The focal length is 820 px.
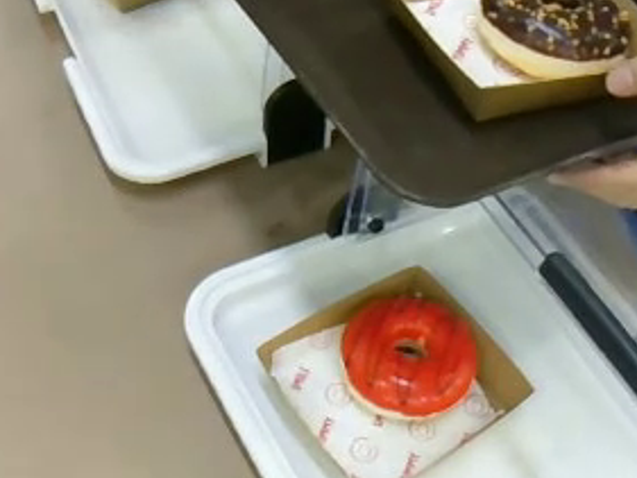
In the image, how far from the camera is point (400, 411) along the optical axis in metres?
0.515

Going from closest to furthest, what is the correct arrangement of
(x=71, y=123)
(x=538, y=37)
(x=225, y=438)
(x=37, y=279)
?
1. (x=538, y=37)
2. (x=225, y=438)
3. (x=37, y=279)
4. (x=71, y=123)

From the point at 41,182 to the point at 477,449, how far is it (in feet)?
1.343

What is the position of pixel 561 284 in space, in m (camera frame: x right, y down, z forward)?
(0.178, 0.032, 0.585)

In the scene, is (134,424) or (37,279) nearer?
(134,424)

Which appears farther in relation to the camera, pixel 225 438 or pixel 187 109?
pixel 187 109

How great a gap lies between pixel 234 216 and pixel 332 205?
0.079 meters

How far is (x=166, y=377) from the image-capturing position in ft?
1.816

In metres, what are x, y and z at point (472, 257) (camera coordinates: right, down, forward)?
(0.119, 0.013, 0.631)

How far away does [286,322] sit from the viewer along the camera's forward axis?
573mm

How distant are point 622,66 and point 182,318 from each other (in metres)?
0.345

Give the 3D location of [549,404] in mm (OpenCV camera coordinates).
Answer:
(162, 115, 553)

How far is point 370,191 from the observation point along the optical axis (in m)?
0.575

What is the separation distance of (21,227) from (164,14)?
0.290 m

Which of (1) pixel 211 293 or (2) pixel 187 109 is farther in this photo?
(2) pixel 187 109

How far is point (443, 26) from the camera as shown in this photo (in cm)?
46.3

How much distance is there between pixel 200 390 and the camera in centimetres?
54.8

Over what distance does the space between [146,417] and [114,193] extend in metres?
0.208

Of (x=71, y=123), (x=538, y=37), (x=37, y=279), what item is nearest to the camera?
(x=538, y=37)

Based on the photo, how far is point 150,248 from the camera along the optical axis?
2.050ft

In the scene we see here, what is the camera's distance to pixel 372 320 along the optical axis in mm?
551

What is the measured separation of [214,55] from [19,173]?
21.8cm

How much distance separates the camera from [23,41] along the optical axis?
783mm
